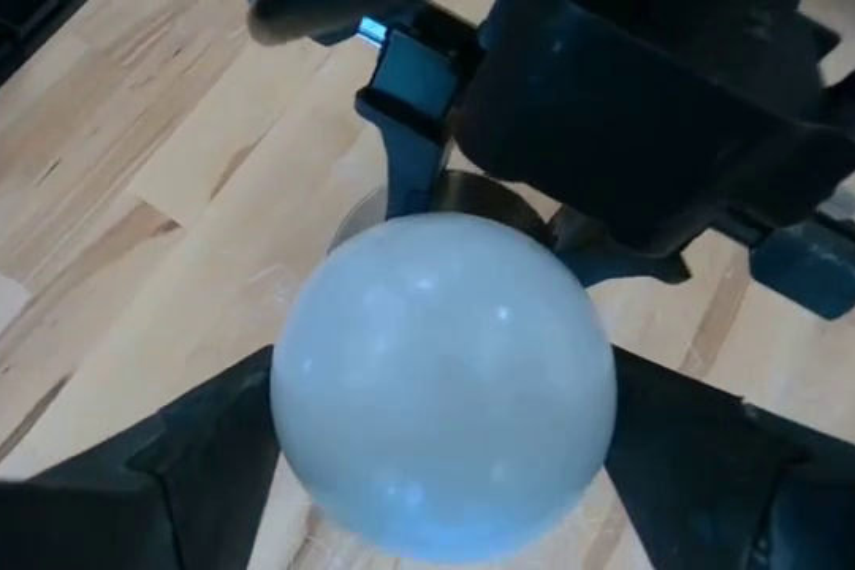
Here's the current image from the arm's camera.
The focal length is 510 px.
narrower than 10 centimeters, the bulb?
Yes.
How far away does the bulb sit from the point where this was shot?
About 7.7 centimeters.
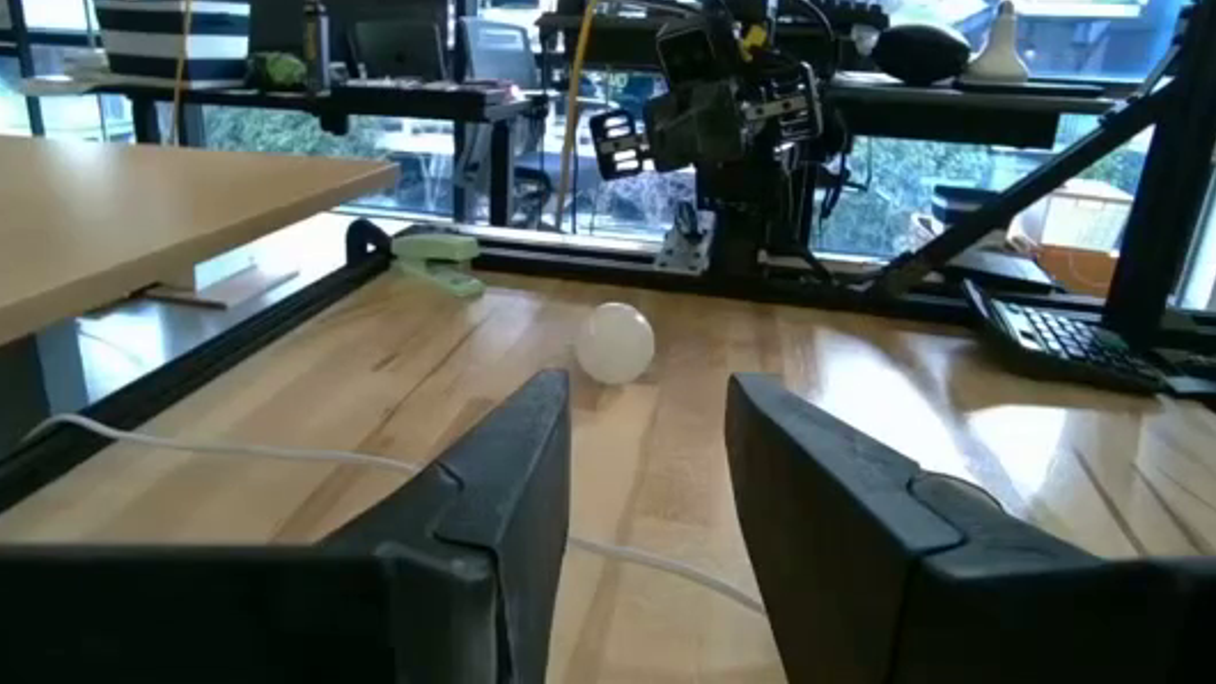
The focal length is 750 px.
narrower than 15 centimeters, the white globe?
Yes.
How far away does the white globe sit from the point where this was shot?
About 54.6 centimeters.
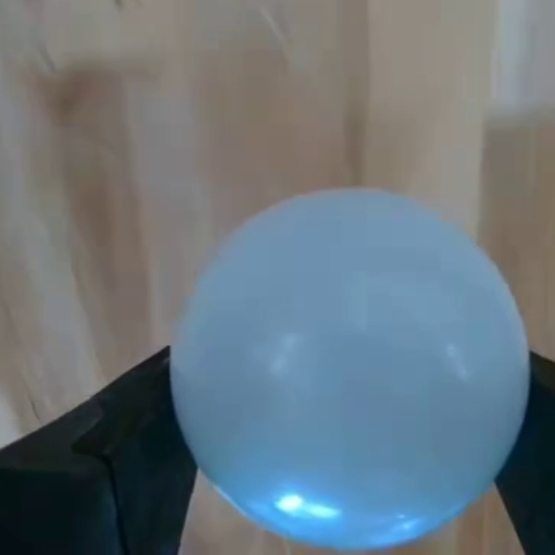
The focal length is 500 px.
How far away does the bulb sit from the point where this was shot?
About 7.3 centimeters.
